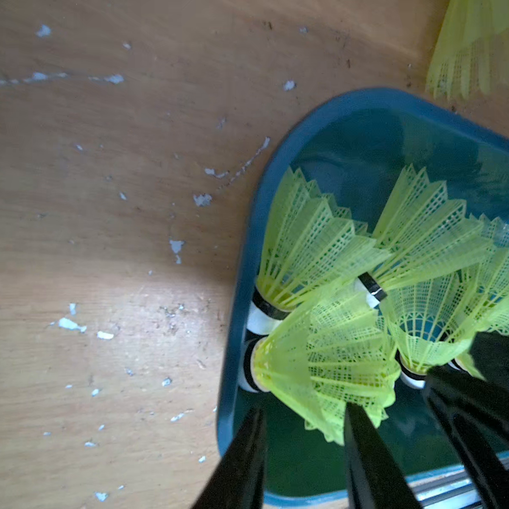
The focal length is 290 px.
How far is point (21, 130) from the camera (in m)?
0.115
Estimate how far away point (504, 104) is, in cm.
20.1
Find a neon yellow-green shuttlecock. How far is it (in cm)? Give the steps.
Pixel: (436, 242)
Opposite edges: (398, 176), (438, 276)
Span in the image = sqrt((438 - 398)**2 + (276 - 176)**2) = 108 px
Physical span ~ 5.8 cm
Depth = focal length * physical span / span in the image = 290 * 5.8 / 108 = 15.6 cm
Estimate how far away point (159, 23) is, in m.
0.122
